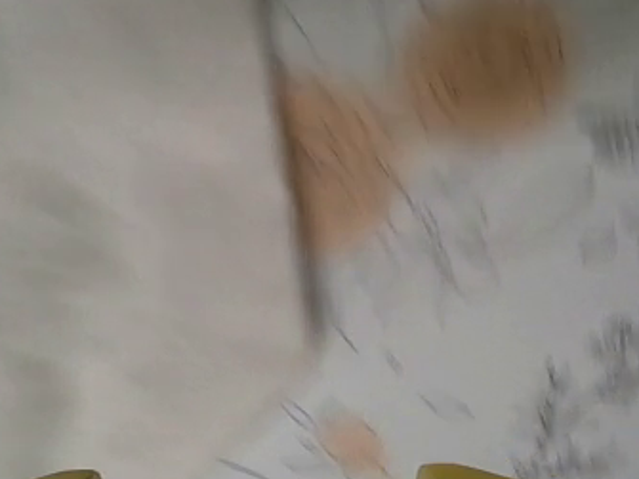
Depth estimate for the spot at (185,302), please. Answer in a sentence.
The depth of the spot at (185,302) is 6.6 in.
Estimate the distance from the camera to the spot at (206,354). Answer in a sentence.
The depth at the spot at (206,354) is 6.8 in.
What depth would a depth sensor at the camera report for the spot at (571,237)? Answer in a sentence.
From the lens, the spot at (571,237) is about 5.8 in away.
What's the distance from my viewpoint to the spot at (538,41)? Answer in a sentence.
The range from the camera to the spot at (538,41) is 5.2 in.
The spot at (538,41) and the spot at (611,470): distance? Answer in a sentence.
A straight line from the spot at (538,41) to the spot at (611,470) would be 3.6 in long.
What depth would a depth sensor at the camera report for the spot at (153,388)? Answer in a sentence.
The distance from the camera to the spot at (153,388) is 7.0 in.
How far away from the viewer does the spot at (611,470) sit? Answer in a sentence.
The spot at (611,470) appears at a camera distance of 6.5 in.
